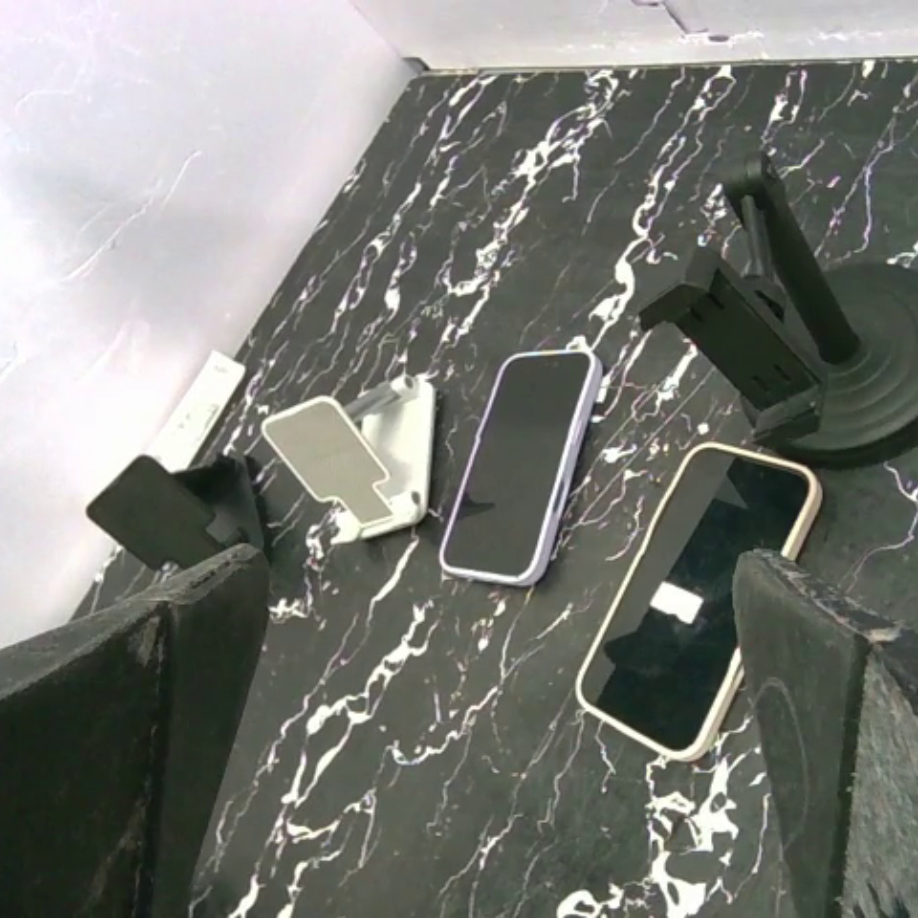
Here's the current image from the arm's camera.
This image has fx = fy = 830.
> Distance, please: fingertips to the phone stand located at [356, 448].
381mm
